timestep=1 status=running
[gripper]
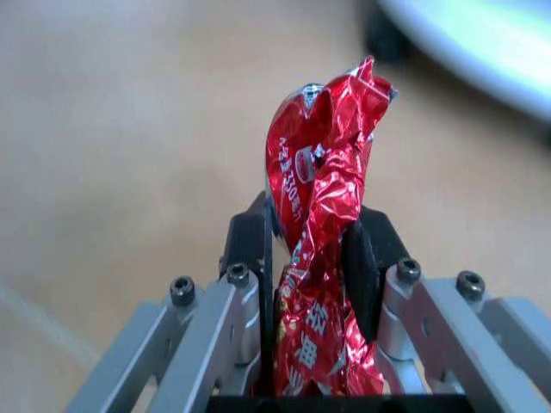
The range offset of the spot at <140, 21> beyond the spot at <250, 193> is 9.8 centimetres.
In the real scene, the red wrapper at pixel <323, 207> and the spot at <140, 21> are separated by 33.3 centimetres, point to point.
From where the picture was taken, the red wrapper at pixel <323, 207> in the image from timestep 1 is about 10.4 centimetres away.
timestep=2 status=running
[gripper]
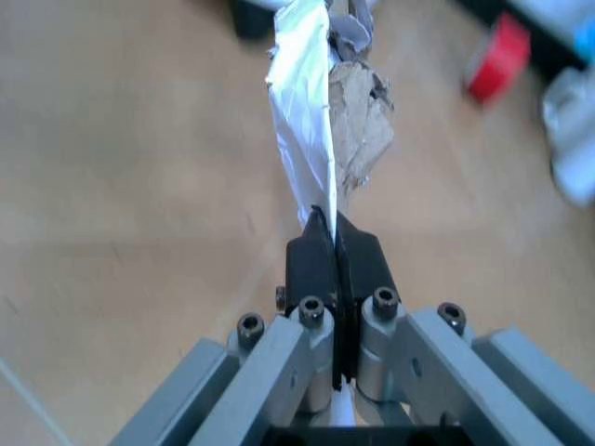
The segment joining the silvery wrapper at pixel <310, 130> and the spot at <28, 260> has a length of 26.1 centimetres.
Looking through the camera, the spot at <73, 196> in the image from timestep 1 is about 21.1 centimetres away.
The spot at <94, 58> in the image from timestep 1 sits 28.9 centimetres from the camera.
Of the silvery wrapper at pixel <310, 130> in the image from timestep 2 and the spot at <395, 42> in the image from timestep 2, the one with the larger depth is the spot at <395, 42> in the image from timestep 2.
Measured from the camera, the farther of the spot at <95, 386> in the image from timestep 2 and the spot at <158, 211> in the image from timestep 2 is the spot at <158, 211> in the image from timestep 2.
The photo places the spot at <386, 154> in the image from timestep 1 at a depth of 27.3 centimetres.
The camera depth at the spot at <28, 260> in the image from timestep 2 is 24.8 centimetres.
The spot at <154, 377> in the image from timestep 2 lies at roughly 23.8 centimetres from the camera.
